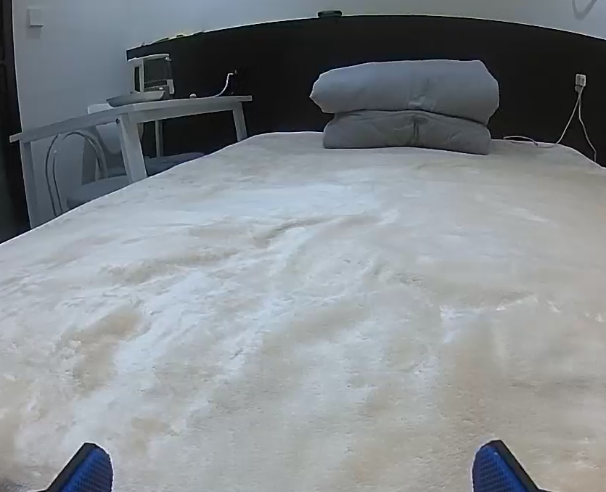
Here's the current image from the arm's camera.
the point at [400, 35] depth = 1.9 metres
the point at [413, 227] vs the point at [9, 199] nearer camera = the point at [413, 227]
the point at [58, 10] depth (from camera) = 1.6 metres
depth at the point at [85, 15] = 1.8 metres
